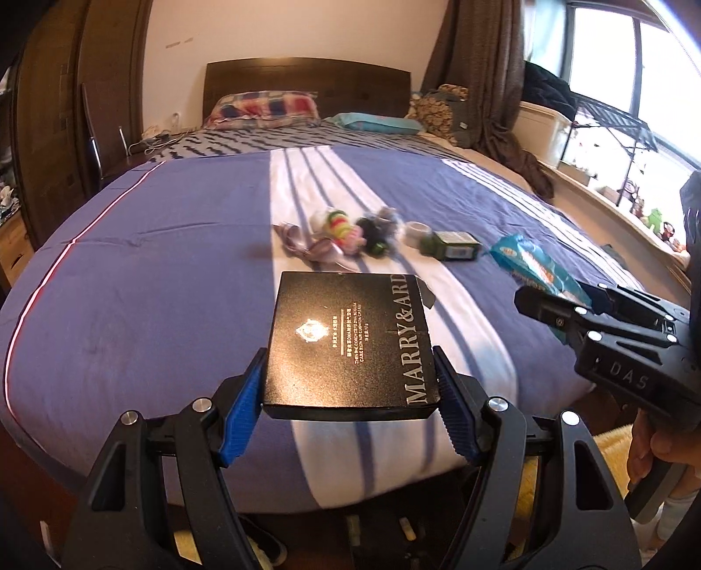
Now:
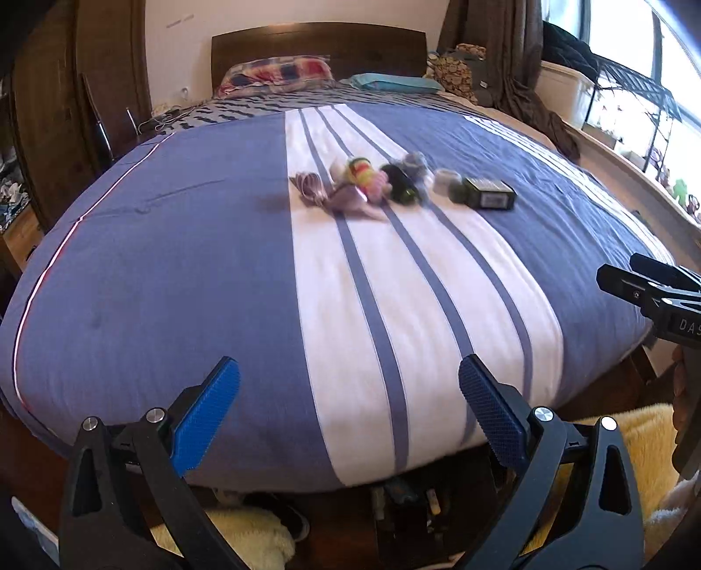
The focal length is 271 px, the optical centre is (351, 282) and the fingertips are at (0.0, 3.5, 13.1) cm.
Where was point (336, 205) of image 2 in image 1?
[314, 257]
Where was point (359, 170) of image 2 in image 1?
[336, 224]
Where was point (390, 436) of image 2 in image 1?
[358, 461]
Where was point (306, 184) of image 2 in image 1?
[288, 236]
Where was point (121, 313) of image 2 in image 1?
[117, 343]
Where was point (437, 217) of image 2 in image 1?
[404, 269]
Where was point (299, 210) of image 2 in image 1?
[280, 259]
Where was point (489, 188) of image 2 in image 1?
[455, 240]
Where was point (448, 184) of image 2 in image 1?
[418, 237]
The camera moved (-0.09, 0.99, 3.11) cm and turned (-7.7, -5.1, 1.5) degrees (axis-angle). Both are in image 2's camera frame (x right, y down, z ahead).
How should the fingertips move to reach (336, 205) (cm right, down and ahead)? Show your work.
In image 1: (314, 257)
Lens distortion: too large to triangulate
Depth ≈ 26.1 cm
Right of the camera ≈ -1.5 cm
Down from the camera ≈ -7.6 cm
Offset = (right, down, depth) − fingertips = (-1.5, -7.6, 26.1) − (0.0, 3.5, 13.1) = (-1.5, -11.1, 13.0) cm
Between the fingers? no
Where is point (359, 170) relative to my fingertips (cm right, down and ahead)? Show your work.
In image 1: (336, 224)
Lens distortion: too large to triangulate
Depth ≈ 28.8 cm
Right of the camera ≈ 0.9 cm
Down from the camera ≈ -12.7 cm
Offset = (right, down, depth) − fingertips = (0.9, -12.7, 28.8) − (0.0, 3.5, 13.1) = (0.9, -16.2, 15.7) cm
Between the fingers? no
